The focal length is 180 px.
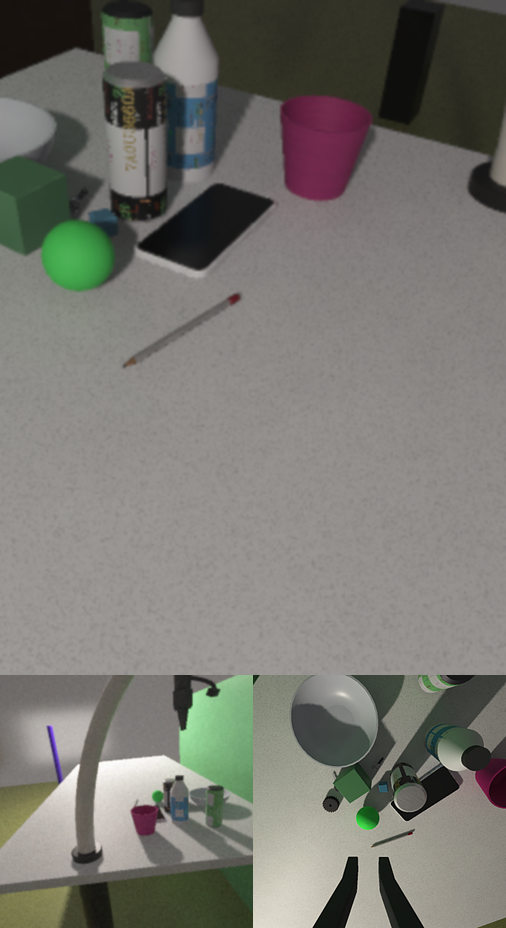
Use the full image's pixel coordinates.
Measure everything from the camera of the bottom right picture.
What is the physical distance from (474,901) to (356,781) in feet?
1.812

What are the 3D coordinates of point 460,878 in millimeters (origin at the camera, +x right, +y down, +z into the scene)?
(238, 227, 568)

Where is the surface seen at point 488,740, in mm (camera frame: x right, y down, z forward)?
(221, -124, 393)

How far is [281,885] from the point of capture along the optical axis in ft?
1.956

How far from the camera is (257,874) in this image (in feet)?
1.886

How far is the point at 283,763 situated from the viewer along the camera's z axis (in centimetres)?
41.2

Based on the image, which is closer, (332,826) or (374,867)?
(332,826)

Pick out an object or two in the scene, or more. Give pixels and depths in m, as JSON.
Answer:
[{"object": "bowl", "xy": [333, 719], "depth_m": 0.368}, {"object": "phone", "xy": [435, 789], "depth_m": 0.432}, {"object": "bolt", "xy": [377, 765], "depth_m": 0.404}, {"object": "can", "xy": [406, 788], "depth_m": 0.295}, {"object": "ball", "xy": [367, 817], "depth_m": 0.415}, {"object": "bottle", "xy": [457, 747], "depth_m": 0.261}]

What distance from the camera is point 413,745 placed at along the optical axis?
397mm

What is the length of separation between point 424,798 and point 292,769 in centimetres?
30.6

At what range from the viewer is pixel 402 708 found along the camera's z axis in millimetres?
365

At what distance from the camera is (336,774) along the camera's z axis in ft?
1.388

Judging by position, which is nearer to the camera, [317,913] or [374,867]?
[374,867]

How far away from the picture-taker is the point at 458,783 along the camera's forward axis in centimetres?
42.7

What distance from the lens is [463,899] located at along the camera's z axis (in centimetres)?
61.0

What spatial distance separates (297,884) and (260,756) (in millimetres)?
423

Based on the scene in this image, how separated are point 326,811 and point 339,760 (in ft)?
0.503

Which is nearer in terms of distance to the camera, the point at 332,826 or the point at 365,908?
the point at 332,826
